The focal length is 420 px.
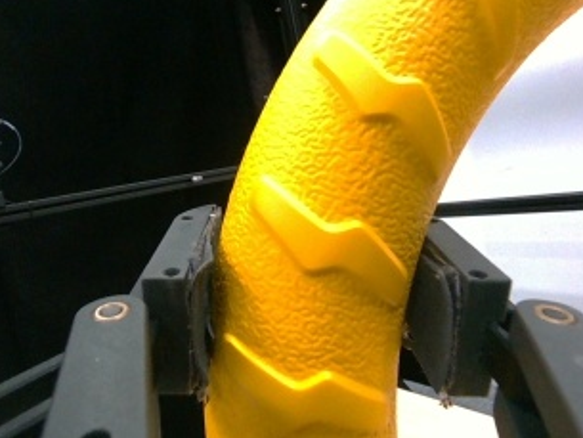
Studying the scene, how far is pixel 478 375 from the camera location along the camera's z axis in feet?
0.253

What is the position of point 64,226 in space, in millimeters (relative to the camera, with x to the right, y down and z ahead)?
(-593, 20, 1051)

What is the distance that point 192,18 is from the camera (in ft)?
4.276

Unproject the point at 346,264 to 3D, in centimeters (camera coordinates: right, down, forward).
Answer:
(0.9, 0.8, 7.3)

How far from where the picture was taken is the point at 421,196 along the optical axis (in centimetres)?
7.5

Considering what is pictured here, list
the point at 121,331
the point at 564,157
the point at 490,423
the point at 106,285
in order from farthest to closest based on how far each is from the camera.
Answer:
the point at 564,157
the point at 106,285
the point at 490,423
the point at 121,331

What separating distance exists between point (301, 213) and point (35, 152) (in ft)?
3.736

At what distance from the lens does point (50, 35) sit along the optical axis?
3.367 ft

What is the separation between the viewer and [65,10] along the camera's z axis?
1.052 metres

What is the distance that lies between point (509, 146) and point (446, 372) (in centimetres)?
170.9

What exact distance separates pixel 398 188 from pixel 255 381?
43mm

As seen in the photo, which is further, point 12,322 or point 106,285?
point 106,285

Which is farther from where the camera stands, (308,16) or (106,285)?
(308,16)

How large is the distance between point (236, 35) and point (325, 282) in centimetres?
149.5

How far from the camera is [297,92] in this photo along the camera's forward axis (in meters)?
0.074

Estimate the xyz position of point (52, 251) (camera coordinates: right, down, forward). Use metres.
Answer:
(-0.616, 0.084, 1.036)

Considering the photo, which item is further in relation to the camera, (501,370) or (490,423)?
(490,423)

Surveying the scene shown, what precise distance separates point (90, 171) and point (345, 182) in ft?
3.819

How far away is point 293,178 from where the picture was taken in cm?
7.3

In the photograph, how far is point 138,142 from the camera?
1.186 metres

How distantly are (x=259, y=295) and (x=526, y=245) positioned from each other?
67.75 inches

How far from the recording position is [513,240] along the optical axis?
159.2 centimetres

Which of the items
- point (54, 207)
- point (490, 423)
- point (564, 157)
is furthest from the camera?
point (564, 157)
